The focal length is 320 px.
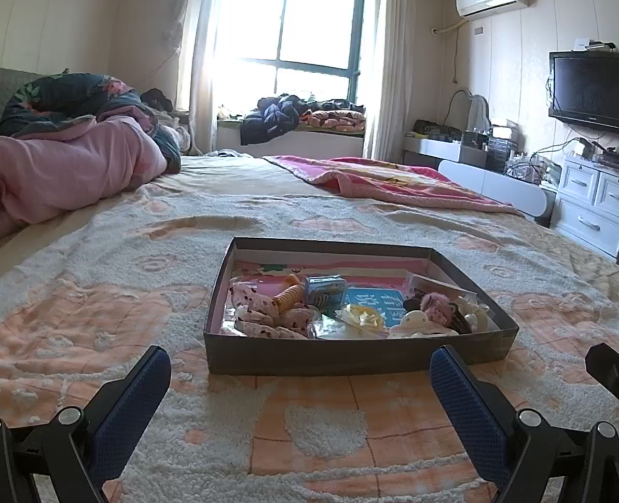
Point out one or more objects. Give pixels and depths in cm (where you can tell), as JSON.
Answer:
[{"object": "shallow grey cardboard box", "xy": [350, 354], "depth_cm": 24.2}, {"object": "window", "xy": [293, 31]}, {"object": "pink fluffy tie", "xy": [433, 308]}, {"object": "pink duvet", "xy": [40, 176], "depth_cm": 49.2}, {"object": "orange coil tie", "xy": [288, 297]}]

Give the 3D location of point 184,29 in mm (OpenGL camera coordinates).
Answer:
(-1036, 1905, -2088)

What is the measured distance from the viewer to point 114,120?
738 mm

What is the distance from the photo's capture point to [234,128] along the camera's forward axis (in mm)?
2708

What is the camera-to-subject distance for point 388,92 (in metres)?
2.702

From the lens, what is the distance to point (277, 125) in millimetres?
2723

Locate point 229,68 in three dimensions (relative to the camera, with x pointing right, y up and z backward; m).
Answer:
(-0.799, 1.888, -2.830)

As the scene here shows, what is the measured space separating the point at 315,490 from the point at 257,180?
40.10 inches

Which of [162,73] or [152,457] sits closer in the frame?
[152,457]

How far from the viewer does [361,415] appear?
20.8 centimetres

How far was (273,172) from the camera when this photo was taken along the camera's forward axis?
127.7 cm

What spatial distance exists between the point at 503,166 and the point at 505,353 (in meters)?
2.358

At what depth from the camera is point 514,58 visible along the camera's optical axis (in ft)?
6.146

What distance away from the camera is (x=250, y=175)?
1.165 m

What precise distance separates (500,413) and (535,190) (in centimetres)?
201.2

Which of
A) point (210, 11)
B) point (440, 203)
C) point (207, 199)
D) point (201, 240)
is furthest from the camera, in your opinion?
point (210, 11)

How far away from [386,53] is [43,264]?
3.097m

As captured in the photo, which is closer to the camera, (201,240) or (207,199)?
(201,240)
